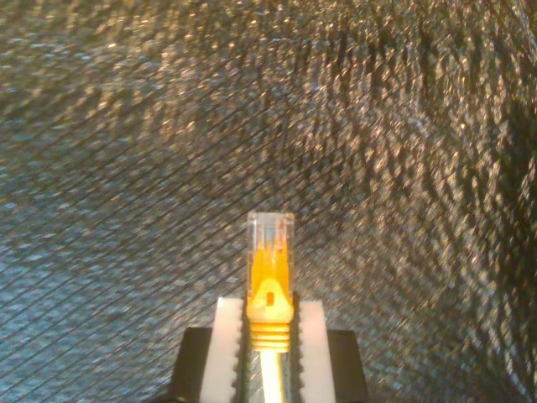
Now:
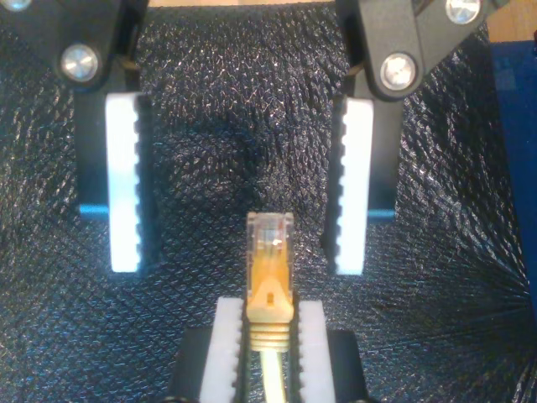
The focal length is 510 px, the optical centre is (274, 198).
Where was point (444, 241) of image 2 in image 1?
[451, 328]
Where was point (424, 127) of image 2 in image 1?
[490, 163]
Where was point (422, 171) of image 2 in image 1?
[461, 224]
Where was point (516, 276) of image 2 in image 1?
[526, 402]
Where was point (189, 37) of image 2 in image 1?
out of view
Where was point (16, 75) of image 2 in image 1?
out of view
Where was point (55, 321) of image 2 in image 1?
out of view
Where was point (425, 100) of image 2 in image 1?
[511, 121]
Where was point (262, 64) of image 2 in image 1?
out of view
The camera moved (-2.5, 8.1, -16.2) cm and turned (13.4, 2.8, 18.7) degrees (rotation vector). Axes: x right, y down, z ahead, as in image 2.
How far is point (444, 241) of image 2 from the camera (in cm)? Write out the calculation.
Match in image 1: (451, 328)
Lens distortion: small
Without the rotation = (451, 328) rotated by (-13.4, -2.8, -18.7) degrees = (490, 393)
Parallax in y = 393 - 241 = 152 px
Pixels from centre = 393 - 198 = 195 px
Depth = (focal length * move down - pixels from centre * move ahead) / parallax = (510 * 8.1 - 195 * (-16.2)) / 152 = (4131 - (-3159)) / 152 = 7290 / 152 = 48.0 cm
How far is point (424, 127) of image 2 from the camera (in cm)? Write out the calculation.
Match in image 1: (490, 163)
Lens distortion: small
Without the rotation = (490, 163) rotated by (-13.4, -2.8, -18.7) degrees = (458, 218)
Parallax in y = 218 - 127 = 91 px
Pixels from centre = 218 - 198 = 20 px
Depth = (focal length * move down - pixels from centre * move ahead) / parallax = (510 * 8.1 - 20 * (-16.2)) / 91 = (4131 - (-324)) / 91 = 4455 / 91 = 49.0 cm
